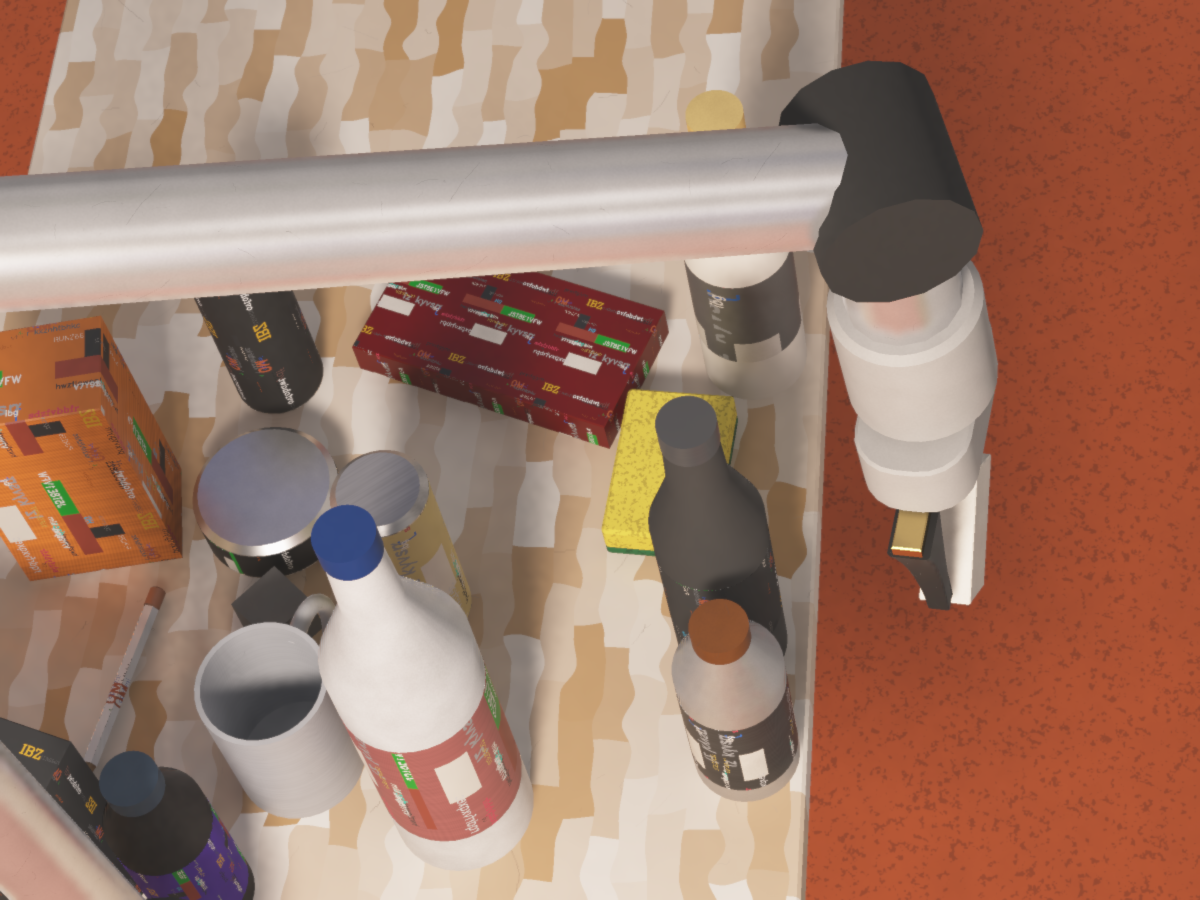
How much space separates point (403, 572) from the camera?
4.867 feet

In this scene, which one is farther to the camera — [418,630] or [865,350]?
[418,630]

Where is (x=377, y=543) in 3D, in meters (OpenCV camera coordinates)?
(-0.100, 0.042, 1.254)

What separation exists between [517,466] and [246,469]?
155 millimetres

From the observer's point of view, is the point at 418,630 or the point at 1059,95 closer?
the point at 418,630

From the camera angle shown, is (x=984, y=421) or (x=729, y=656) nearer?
(x=984, y=421)

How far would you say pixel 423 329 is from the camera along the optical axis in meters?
1.642

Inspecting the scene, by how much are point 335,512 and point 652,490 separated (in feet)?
1.112

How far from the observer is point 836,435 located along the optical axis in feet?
8.841

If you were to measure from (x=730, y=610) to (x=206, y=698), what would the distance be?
0.292m

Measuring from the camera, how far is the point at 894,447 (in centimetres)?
104.5

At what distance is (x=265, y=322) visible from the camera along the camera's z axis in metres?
1.575

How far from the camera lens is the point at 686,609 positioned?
57.12 inches

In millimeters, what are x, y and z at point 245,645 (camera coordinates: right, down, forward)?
(-188, 104, 1485)

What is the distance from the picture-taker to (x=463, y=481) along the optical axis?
161.4cm

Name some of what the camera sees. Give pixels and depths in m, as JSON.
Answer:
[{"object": "bottle", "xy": [710, 524], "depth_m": 1.386}, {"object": "can", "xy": [264, 500], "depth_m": 1.584}]

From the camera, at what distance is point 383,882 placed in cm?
149.1

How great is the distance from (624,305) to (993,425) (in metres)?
1.108
